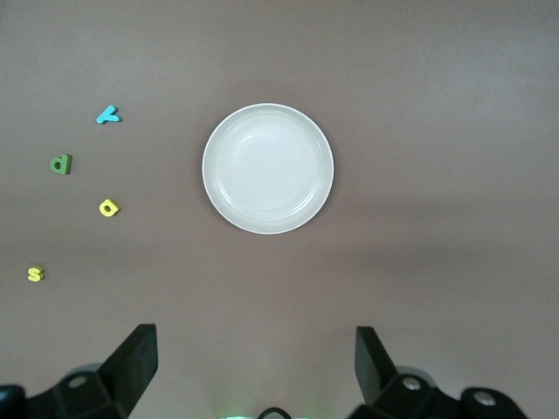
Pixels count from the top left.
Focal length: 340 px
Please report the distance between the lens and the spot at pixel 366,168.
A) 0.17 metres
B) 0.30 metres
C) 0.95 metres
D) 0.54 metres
D)
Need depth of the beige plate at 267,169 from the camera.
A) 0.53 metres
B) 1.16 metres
A)
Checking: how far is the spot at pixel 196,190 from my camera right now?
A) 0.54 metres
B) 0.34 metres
A)
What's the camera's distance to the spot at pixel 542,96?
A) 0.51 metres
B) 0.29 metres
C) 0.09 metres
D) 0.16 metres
A)
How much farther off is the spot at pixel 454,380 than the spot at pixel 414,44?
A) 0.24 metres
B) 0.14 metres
B)
